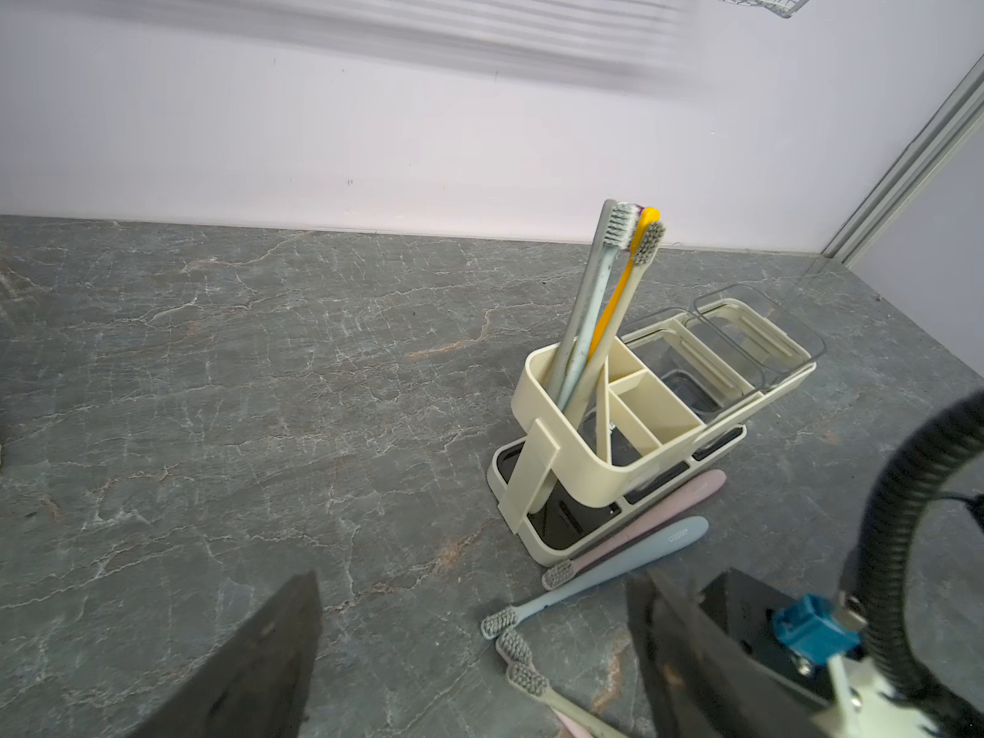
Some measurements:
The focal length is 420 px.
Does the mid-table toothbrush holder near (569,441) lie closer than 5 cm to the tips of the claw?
No.

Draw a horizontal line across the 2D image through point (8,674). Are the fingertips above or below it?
Above.

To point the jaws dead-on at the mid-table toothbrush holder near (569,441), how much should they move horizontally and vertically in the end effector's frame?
Right by 5.1 cm, down by 3.9 cm.

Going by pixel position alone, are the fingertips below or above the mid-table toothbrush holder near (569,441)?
Below.

